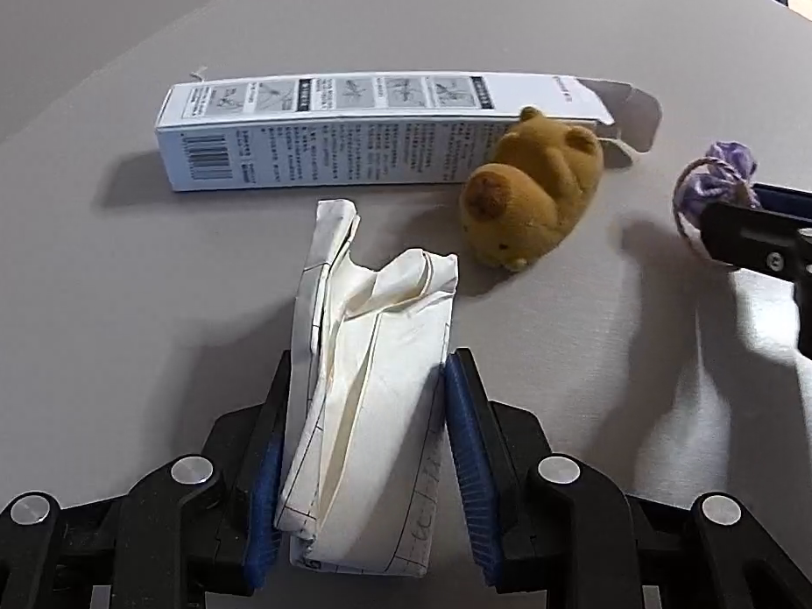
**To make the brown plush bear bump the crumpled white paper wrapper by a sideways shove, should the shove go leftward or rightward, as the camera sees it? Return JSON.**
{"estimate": "leftward"}

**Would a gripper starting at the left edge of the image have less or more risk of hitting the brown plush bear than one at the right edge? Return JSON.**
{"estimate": "less"}

